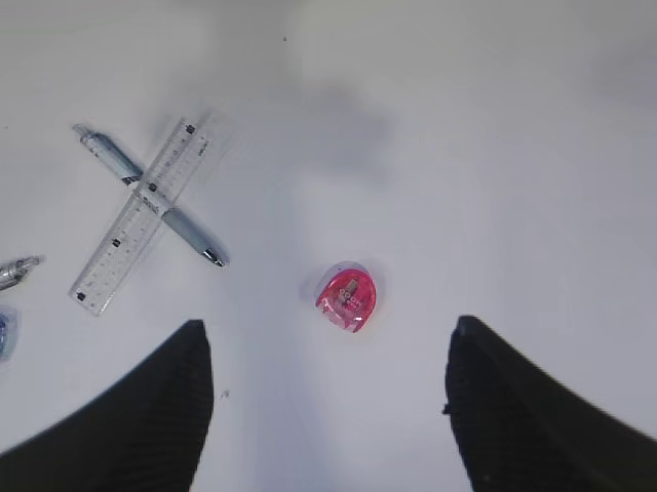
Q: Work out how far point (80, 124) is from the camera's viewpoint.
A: Its depth is about 37.7 centimetres.
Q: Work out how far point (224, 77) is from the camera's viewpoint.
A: Its depth is about 37.0 centimetres.
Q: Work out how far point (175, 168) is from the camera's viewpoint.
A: Its depth is about 36.3 centimetres.
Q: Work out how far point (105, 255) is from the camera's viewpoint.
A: Its depth is about 37.3 centimetres.
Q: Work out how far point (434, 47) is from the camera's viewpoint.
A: Its depth is about 36.0 centimetres.
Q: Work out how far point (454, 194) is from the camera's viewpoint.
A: Its depth is about 35.8 centimetres.
